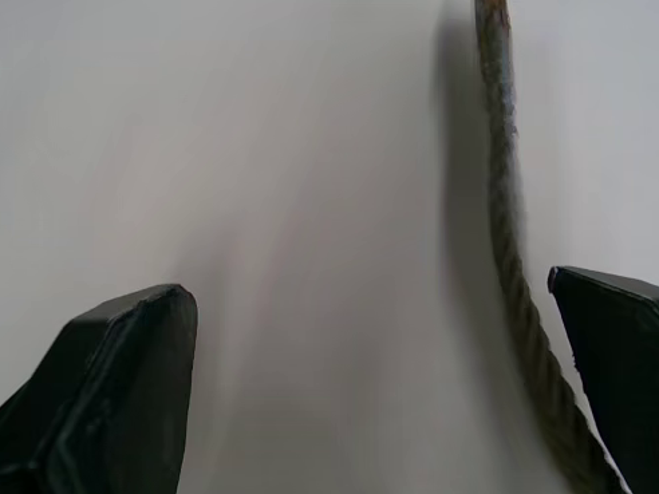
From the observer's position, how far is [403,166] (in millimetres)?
137

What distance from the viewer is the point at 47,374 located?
6.0 cm

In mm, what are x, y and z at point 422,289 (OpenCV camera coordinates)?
(22, 10, 122)

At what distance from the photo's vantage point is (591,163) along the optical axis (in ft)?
0.420

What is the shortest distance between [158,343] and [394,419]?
5.7 centimetres

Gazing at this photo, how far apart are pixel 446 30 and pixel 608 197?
0.222 ft

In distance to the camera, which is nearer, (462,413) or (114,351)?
(114,351)

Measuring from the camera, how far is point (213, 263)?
13.1 cm

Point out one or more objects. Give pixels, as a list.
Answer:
- belt [512,263]

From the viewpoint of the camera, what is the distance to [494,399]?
0.108 m

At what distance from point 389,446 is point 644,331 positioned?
2.25 inches

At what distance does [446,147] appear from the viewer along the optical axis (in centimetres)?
13.8

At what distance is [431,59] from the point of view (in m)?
0.149

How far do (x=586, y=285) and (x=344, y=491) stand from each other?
0.062 meters

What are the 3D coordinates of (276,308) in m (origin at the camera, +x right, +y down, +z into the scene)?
(-0.013, 0.015, 0.124)

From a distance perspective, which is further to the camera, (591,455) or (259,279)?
(259,279)

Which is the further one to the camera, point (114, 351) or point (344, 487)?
point (344, 487)

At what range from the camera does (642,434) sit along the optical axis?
71 mm
